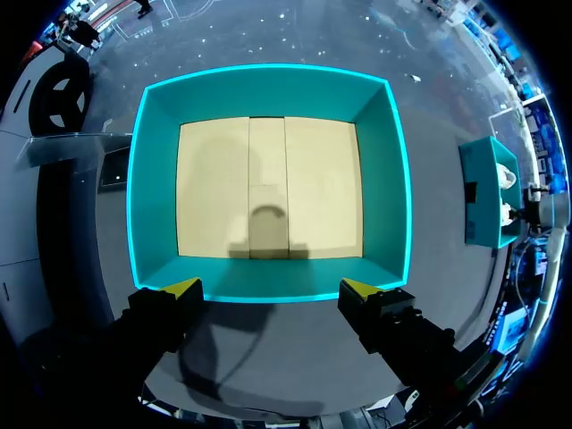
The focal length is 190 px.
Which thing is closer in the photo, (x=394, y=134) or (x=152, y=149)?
(x=394, y=134)

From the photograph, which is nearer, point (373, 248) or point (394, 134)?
point (394, 134)

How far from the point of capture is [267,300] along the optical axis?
0.196 meters

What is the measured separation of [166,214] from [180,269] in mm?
101

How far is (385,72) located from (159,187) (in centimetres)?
58.9

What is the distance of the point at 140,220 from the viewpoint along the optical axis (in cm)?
21.4

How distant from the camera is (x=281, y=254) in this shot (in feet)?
1.090

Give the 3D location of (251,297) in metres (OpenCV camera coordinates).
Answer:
(-0.031, 0.094, 0.197)

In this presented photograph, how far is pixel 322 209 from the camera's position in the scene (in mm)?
335

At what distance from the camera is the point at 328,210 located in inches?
13.19

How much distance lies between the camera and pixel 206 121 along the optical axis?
1.056ft

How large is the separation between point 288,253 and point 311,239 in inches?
1.89

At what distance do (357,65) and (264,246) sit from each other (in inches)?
18.93

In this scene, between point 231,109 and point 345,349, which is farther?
point 345,349

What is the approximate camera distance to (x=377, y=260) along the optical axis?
0.282 m

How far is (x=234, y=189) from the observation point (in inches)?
12.92

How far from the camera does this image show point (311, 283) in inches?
9.03

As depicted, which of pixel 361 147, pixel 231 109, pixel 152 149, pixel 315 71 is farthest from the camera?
pixel 361 147

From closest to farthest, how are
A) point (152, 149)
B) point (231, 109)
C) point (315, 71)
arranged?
point (315, 71) → point (152, 149) → point (231, 109)

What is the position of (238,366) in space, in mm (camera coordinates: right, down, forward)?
(-99, 368, 336)

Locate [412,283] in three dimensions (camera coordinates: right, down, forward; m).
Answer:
(0.320, 0.169, 0.350)

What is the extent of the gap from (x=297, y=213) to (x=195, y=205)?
0.615ft

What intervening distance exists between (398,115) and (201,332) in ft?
1.782
